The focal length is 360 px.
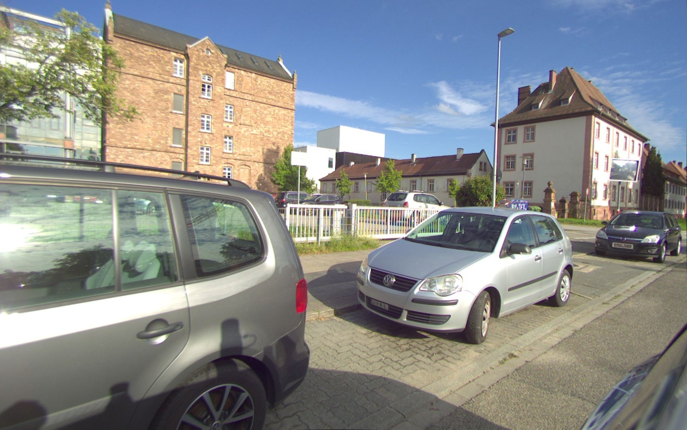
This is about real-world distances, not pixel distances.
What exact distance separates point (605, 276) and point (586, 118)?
1560 inches

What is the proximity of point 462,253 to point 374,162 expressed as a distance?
66848 millimetres

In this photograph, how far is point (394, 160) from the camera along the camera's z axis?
65.8 m

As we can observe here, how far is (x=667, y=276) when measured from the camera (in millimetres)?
8091

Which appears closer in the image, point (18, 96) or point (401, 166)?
point (18, 96)

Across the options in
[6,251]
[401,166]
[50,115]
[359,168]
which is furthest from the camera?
[359,168]

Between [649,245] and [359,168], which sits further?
[359,168]

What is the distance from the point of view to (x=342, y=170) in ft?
213

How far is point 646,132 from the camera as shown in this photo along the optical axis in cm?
4959

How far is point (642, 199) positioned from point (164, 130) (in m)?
65.9

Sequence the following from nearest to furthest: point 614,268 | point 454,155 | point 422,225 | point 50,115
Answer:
1. point 422,225
2. point 50,115
3. point 614,268
4. point 454,155

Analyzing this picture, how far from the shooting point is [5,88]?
541 centimetres

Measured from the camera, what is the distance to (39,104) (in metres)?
6.98

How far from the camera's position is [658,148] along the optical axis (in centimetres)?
6200

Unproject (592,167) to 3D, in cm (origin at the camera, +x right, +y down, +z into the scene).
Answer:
(2751, -448, 3860)

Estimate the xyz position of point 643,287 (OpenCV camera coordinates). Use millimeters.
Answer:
(5938, 1444, 6927)

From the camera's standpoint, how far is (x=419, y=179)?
57225 millimetres

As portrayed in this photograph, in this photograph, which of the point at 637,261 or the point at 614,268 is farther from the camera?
the point at 637,261

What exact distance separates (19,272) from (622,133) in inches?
2274

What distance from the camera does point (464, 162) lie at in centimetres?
5250

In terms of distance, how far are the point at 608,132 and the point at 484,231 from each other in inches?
1816

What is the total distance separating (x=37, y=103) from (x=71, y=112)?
611 mm

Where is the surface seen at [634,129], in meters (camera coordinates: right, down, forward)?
(39.21, -10.37, 47.07)
